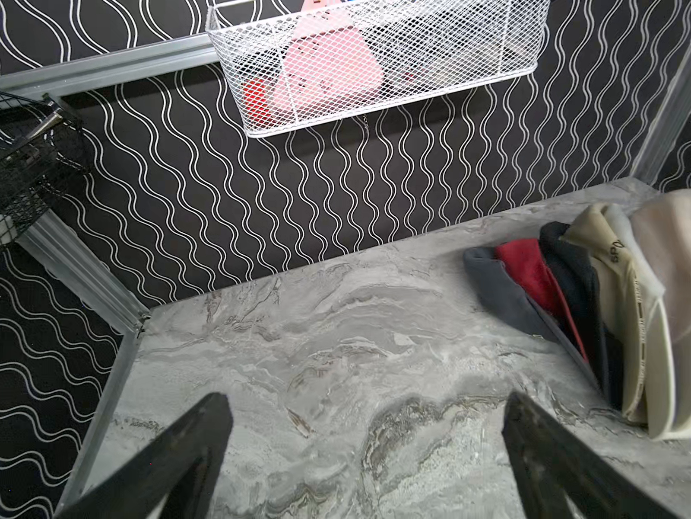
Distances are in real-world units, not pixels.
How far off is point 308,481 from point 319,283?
0.986ft

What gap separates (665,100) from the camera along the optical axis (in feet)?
1.769

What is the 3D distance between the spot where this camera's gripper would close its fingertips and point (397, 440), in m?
0.330

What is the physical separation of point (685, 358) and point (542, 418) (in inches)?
12.53

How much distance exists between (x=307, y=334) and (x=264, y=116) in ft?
1.073

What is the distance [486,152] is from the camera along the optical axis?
0.552 metres

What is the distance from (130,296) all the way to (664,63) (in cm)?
114.3

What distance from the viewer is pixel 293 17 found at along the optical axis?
0.281 m

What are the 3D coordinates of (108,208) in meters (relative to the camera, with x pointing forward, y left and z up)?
(0.521, 0.401, 0.083)

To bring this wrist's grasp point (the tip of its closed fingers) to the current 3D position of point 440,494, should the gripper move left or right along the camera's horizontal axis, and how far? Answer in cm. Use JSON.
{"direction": "right", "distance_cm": 10.0}

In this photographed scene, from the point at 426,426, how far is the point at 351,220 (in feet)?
1.221

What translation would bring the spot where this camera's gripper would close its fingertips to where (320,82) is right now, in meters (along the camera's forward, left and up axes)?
(0.216, 0.034, 0.228)

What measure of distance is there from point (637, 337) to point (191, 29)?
2.021 ft

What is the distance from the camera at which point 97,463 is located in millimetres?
434

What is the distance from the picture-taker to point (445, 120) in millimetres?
504

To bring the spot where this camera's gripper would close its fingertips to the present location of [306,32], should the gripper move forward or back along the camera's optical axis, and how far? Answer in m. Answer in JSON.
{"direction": "forward", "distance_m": 0.192}

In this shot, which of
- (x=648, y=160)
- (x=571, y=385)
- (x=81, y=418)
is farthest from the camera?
(x=648, y=160)

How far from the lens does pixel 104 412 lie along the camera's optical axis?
0.501m

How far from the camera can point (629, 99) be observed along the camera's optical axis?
52.8 cm

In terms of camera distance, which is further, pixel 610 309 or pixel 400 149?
pixel 400 149

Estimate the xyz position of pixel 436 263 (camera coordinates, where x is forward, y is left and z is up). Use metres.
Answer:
(0.558, -0.181, -0.006)

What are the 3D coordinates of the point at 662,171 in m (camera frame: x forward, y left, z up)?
(0.600, -0.725, 0.187)

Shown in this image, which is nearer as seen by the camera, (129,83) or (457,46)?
(457,46)

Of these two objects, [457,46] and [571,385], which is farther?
[571,385]

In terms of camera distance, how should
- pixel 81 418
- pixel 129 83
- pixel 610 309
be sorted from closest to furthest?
pixel 610 309 < pixel 129 83 < pixel 81 418

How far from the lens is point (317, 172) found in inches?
20.96

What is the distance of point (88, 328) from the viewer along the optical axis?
573mm
